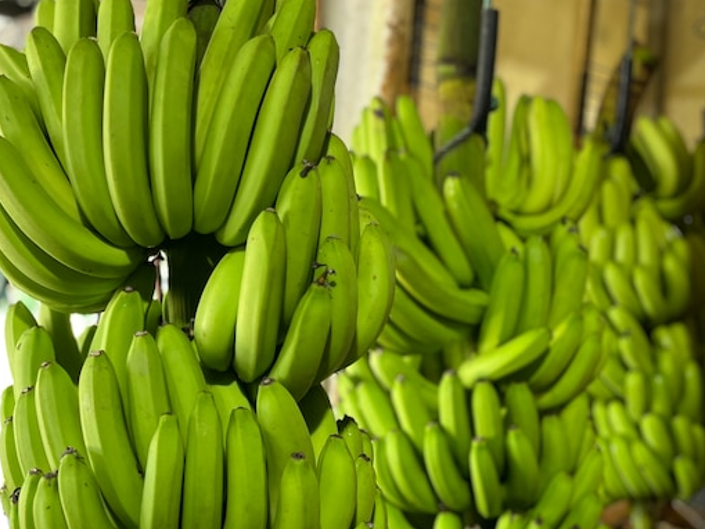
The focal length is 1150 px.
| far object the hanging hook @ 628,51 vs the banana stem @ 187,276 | the hanging hook |
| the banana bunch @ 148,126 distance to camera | 1015 mm |
